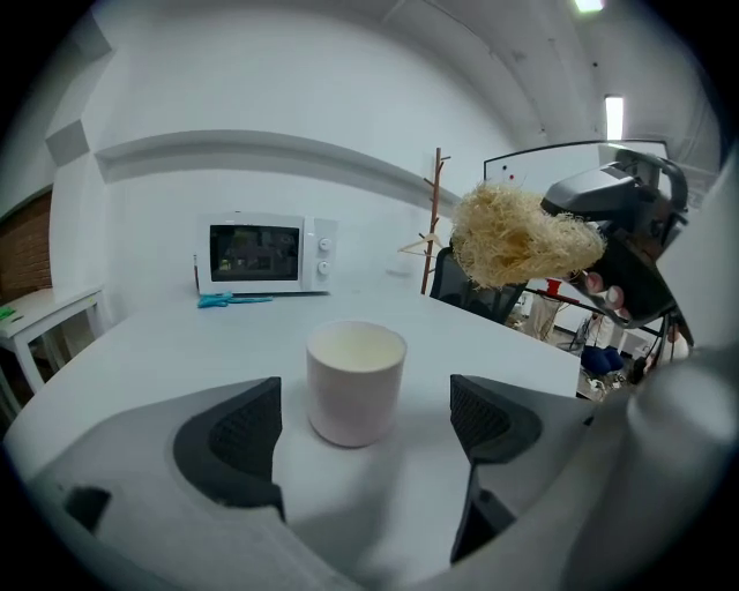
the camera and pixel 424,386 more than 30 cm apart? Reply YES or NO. NO
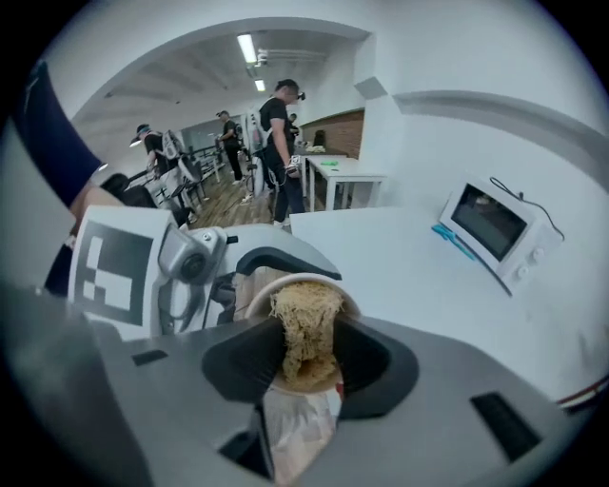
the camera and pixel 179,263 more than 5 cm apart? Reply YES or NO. YES
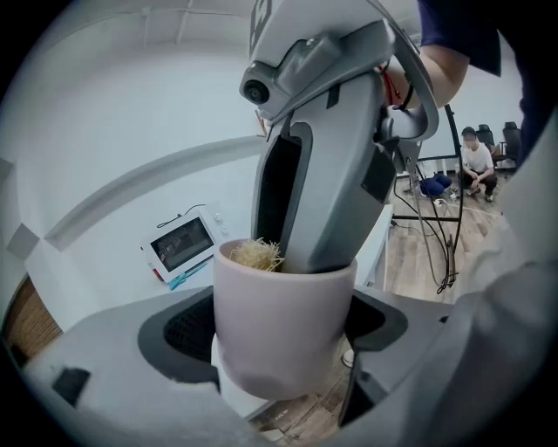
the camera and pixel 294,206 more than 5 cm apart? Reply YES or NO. YES
